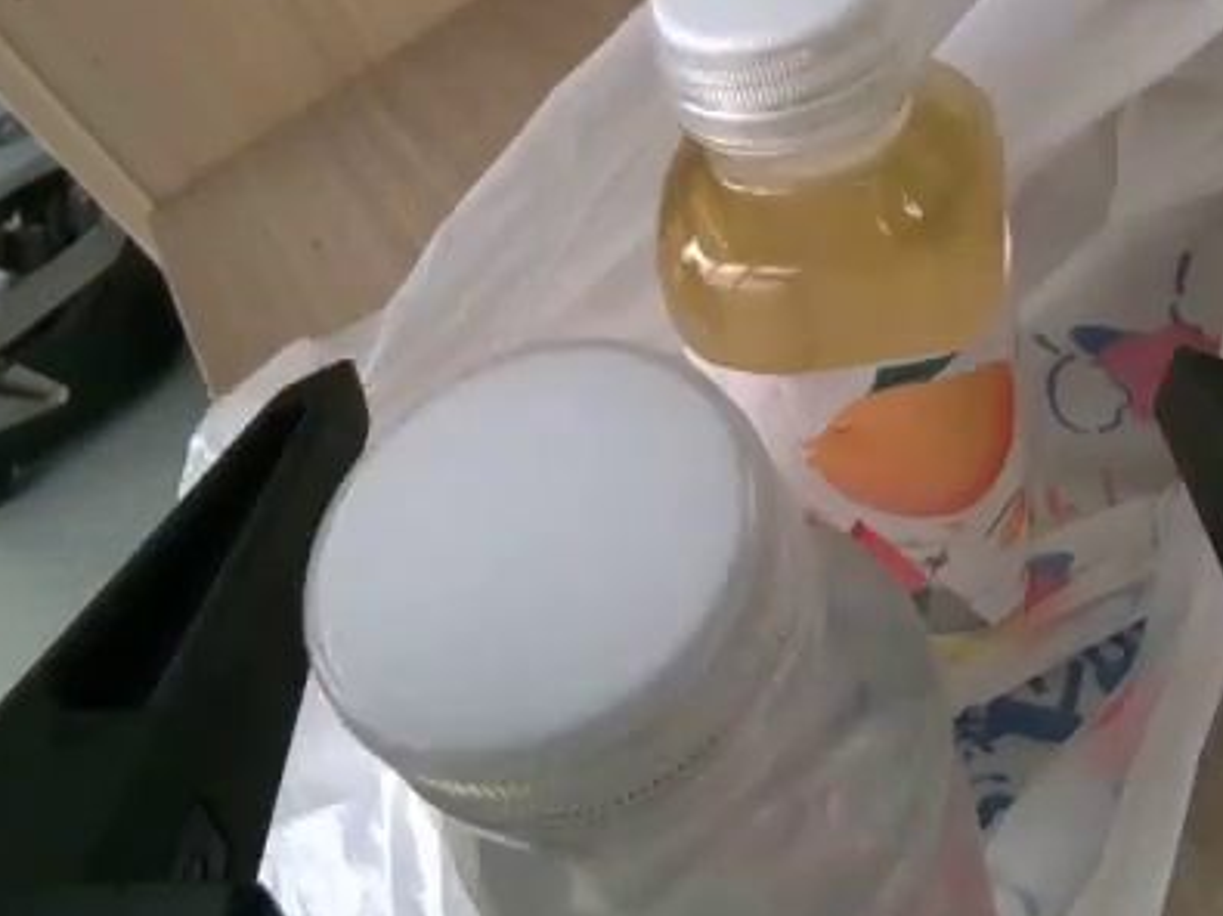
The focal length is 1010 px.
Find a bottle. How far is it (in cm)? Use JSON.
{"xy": [834, 224], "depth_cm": 16.1}
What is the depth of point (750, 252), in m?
0.165
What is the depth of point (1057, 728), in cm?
25.4
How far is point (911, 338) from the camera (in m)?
0.179
